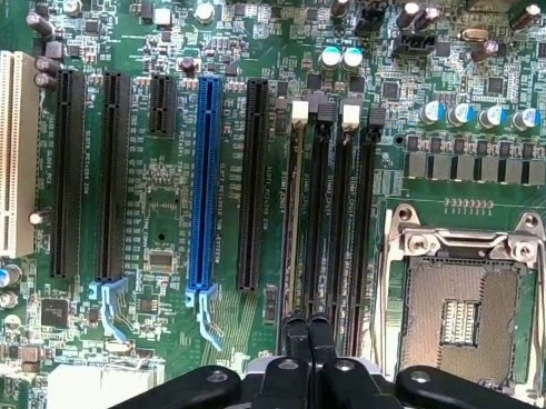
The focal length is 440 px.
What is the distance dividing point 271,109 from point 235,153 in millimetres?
25

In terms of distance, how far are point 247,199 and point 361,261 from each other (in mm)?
57

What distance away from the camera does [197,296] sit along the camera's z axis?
0.606 feet

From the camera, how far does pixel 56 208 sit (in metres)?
0.187

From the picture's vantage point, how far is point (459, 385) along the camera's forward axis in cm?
9.8

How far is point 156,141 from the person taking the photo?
195mm

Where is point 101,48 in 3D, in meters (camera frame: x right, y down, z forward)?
(-0.076, -0.069, 0.193)

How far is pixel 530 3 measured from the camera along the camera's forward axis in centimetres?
19.0

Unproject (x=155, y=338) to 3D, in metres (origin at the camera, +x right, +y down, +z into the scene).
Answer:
(-0.054, 0.061, 0.198)

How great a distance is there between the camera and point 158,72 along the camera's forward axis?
0.194 m

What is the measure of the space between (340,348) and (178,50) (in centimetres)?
15.0

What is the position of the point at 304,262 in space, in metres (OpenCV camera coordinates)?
(0.014, 0.026, 0.194)

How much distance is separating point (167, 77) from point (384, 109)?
9.1cm

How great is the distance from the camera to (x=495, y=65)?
19.2 cm

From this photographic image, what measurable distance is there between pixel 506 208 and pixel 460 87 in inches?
2.26

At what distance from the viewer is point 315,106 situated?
0.623 ft

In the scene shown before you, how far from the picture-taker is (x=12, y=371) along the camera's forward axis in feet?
0.653

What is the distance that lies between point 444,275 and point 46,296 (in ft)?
0.590
